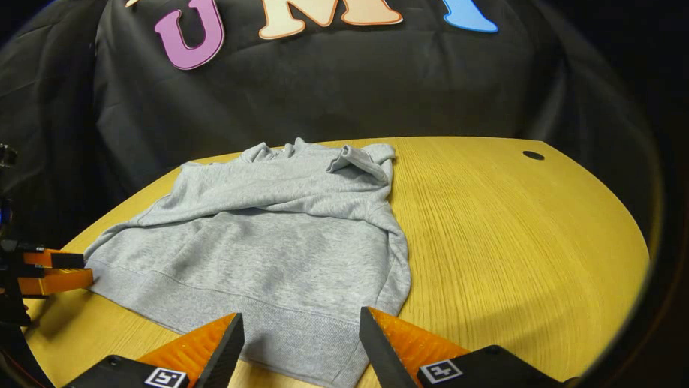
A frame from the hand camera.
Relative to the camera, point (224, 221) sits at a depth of 27 cm.
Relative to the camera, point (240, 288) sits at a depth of 17 cm.
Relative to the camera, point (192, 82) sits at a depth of 56 cm.
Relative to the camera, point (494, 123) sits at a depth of 58 cm.
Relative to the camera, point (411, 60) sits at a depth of 51 cm.
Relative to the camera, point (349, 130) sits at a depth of 64 cm.
